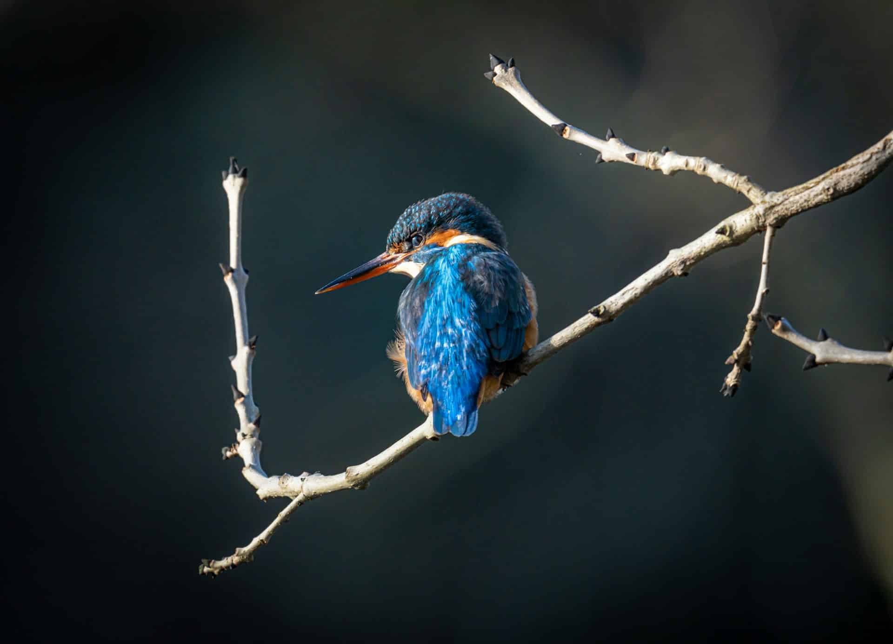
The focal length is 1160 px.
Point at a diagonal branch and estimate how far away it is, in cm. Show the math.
Position in the image: (618, 144)
Endpoints: (484, 75), (763, 198)
Apparent size = sqrt((763 - 484)^2 + (198 - 75)^2) = 305 px
Real size: about 11.9 cm
Distance from the camera = focal length * real size / apparent size = 1160 * 11.9 / 305 = 45.3 cm
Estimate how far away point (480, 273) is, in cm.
57.5
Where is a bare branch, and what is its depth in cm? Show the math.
Position in the image: (242, 338)
Endpoints: (231, 156), (256, 486)
Apparent size = sqrt((256 - 231)^2 + (486 - 156)^2) = 331 px
Real size: about 13.7 cm
Distance from the camera = focal length * real size / apparent size = 1160 * 13.7 / 331 = 48.0 cm
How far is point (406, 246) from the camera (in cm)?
67.1
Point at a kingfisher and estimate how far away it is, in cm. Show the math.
Position in the image: (454, 306)
Endpoints: (441, 196), (468, 435)
Apparent size = sqrt((468 - 441)^2 + (435 - 196)^2) = 241 px
Real size: about 11.8 cm
Distance from the camera = focal length * real size / apparent size = 1160 * 11.8 / 241 = 56.8 cm
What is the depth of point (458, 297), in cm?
56.5
